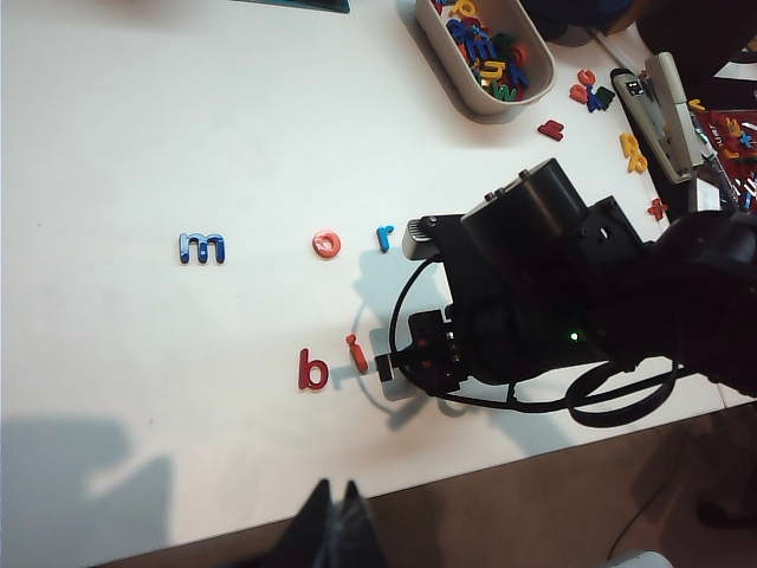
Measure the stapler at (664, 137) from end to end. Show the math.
Actual span ≈ 15.4 cm
Opposite edges: (643, 72), (680, 182)
Span in the image = √((680 - 643)² + (182 - 72)²) = 116 px
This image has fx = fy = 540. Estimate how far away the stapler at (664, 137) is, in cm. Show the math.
Depth = focal length · actual span / span in the image = 540 · 15.4 / 116 = 71.7 cm
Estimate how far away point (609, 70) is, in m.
0.72
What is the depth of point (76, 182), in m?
0.42
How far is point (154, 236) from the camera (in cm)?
42.6
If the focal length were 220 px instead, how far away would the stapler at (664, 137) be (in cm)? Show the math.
Depth = focal length · actual span / span in the image = 220 · 15.4 / 116 = 29.2 cm
